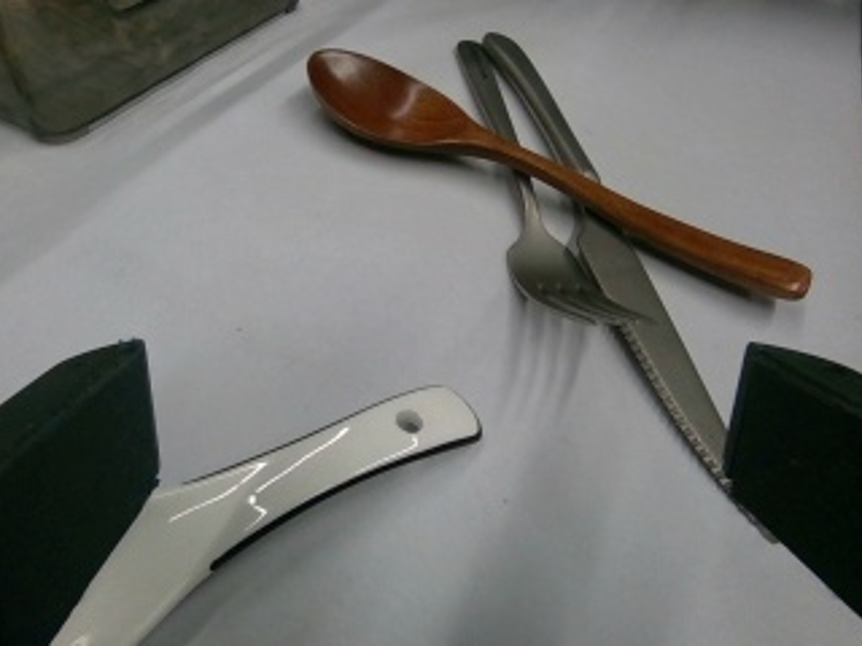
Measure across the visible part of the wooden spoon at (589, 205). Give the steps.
Real span ≈ 17.6 cm
Edge pixels: (307, 68), (782, 298)
Apparent span = √((782 − 307)² + (298 − 68)²) = 528 px
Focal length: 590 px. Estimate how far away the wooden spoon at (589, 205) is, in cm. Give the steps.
Distance = focal length × real span / apparent span = 590 × 17.6 / 528 = 19.7 cm
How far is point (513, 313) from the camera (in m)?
0.171
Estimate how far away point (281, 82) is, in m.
0.239
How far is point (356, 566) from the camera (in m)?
0.123
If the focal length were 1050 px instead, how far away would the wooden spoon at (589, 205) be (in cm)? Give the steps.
Distance = focal length × real span / apparent span = 1050 × 17.6 / 528 = 35.0 cm
